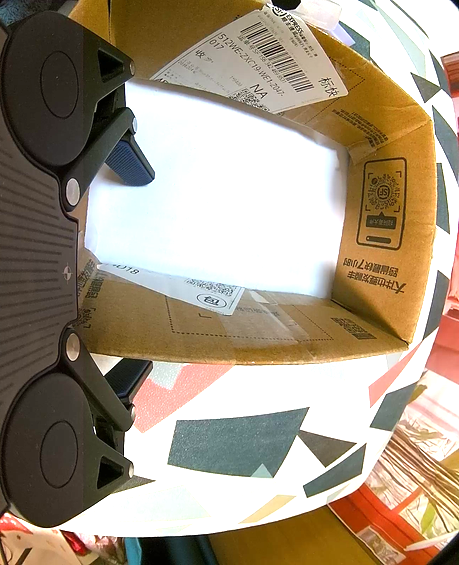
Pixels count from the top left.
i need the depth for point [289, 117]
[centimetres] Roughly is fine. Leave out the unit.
17
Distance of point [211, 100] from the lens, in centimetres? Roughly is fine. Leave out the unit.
16
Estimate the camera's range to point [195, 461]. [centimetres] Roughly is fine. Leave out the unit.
23
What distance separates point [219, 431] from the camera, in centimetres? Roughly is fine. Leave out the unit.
23
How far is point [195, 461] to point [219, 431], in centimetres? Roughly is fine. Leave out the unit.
5
